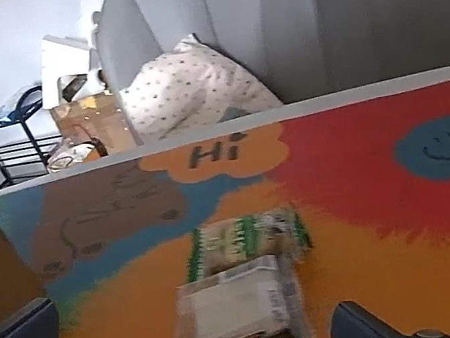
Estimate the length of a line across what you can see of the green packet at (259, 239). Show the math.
Real span ≈ 8.0 cm
Endpoints: (191, 254), (305, 230)
Apparent span = √((305 − 191)² + (254 − 230)²) = 116 px
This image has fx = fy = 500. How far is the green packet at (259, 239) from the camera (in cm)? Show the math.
Depth = focal length × real span ÷ apparent span = 500 × 8.0 ÷ 116 = 34.5 cm
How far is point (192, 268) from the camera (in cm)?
33.1
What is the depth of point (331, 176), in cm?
38.6
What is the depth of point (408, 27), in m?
1.771
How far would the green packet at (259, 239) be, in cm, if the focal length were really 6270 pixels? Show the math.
Depth = focal length × real span ÷ apparent span = 6270 × 8.0 ÷ 116 = 432.4 cm
